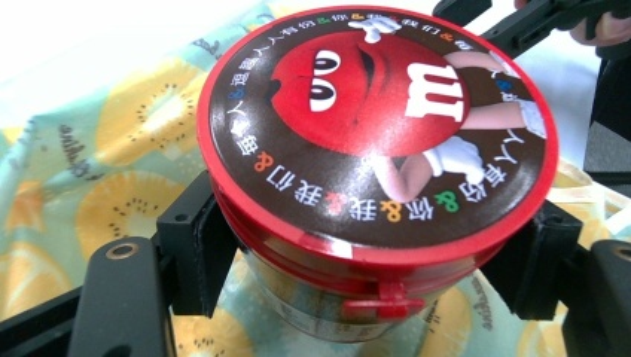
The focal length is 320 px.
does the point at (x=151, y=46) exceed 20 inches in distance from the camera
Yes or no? no
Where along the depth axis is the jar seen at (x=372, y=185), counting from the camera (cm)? About 6 centimetres.
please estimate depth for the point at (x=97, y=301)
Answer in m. I'd say 0.06 metres.
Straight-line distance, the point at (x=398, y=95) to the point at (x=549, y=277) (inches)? roughly 2 inches
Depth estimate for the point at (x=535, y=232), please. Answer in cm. That's 7 centimetres.
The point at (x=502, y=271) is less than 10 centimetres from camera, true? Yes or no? yes
